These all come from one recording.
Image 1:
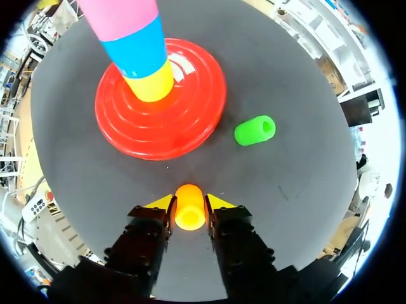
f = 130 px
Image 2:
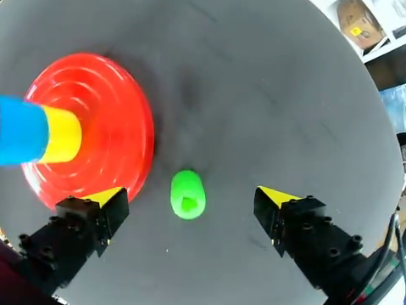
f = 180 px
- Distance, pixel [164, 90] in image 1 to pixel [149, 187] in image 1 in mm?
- 113 mm
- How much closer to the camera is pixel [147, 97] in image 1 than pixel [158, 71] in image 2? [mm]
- 34 mm
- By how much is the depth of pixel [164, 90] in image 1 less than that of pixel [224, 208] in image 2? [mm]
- 47 mm
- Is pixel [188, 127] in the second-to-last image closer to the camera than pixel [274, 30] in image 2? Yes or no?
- yes
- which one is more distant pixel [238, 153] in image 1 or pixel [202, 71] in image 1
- pixel [238, 153] in image 1
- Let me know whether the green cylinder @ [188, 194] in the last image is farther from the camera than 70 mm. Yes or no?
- yes
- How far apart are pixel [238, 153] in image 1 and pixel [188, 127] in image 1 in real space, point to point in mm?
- 71 mm
